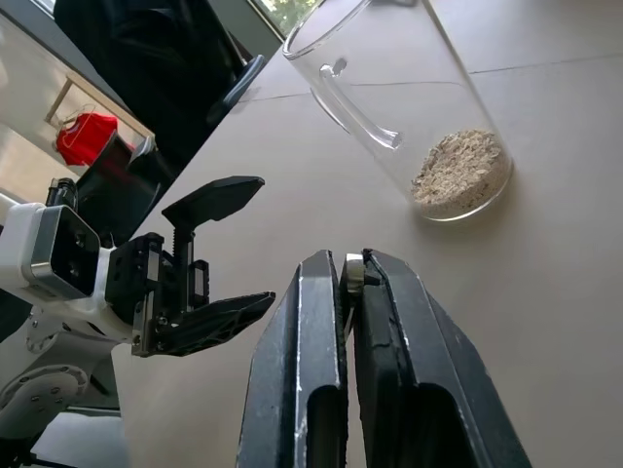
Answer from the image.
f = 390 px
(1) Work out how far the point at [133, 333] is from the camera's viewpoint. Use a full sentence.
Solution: In camera coordinates, the point at [133, 333] has a depth of 216 millimeters.
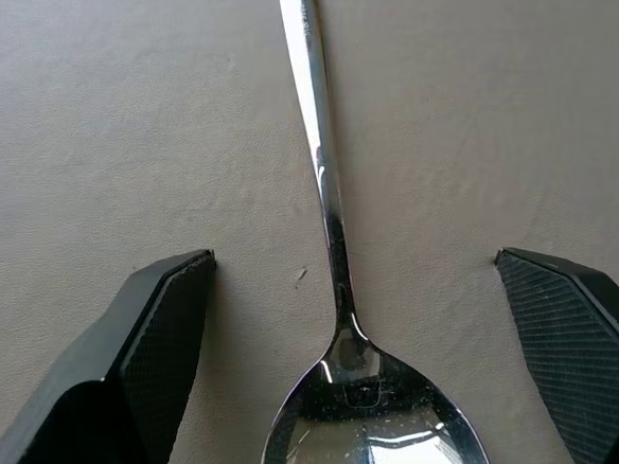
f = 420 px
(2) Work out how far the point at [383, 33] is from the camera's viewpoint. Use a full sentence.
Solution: In camera coordinates, the point at [383, 33] has a depth of 131 millimeters.
